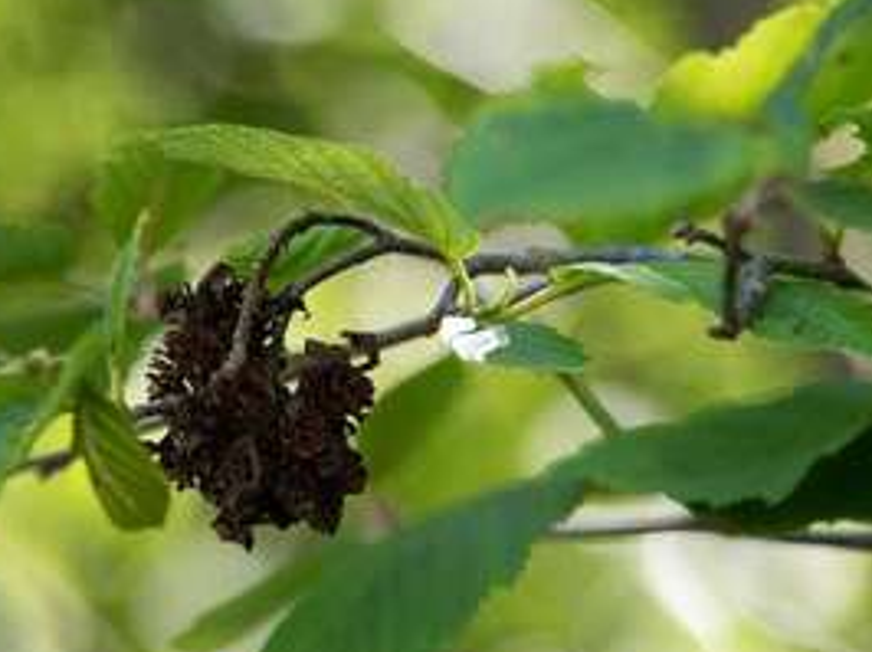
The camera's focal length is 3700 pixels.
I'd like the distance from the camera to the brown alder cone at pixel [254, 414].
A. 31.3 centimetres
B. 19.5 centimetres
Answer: A. 31.3 centimetres
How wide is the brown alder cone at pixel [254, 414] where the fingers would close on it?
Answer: 1.8 centimetres
